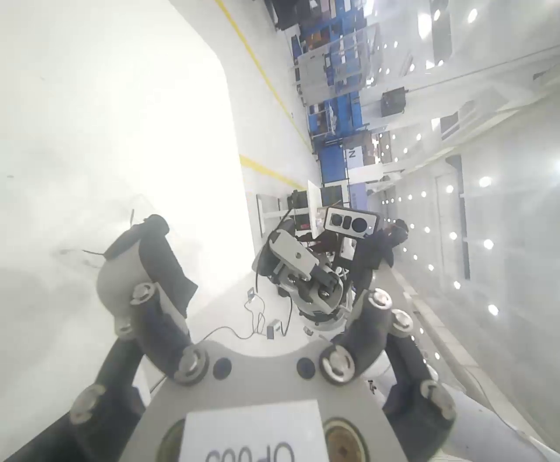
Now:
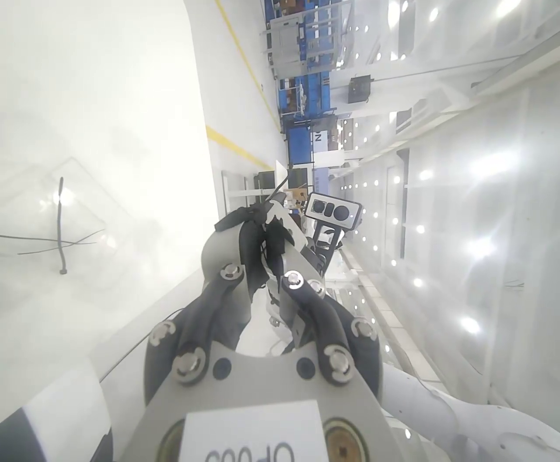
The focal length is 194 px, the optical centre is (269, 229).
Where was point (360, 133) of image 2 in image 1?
[399, 144]
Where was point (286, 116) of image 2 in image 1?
[317, 137]
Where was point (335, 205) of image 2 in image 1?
[352, 218]
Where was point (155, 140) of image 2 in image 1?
[199, 174]
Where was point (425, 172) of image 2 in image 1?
[484, 178]
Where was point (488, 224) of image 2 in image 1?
out of view
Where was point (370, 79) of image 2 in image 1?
[405, 91]
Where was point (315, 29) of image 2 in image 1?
[341, 55]
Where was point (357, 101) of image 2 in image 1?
[391, 114]
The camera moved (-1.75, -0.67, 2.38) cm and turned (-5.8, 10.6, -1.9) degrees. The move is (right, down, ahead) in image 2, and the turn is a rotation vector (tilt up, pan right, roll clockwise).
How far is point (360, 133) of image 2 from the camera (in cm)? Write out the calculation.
In image 1: (399, 144)
Lens distortion: small
Corrected for the turn = (399, 144) rotated by (5.8, -10.6, 1.9) degrees = (360, 133)
Disparity in x = 360 - 360 = 0 px, too small to triangulate
Depth by eye ≈ 608.0 cm
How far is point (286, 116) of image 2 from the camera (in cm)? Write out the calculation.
In image 1: (317, 137)
Lens distortion: small
Corrected for the turn = (317, 137) rotated by (5.8, -10.6, 1.9) degrees = (285, 116)
Disparity in x = 285 - 286 = -1 px, too small to triangulate
Depth by eye ≈ 521.8 cm
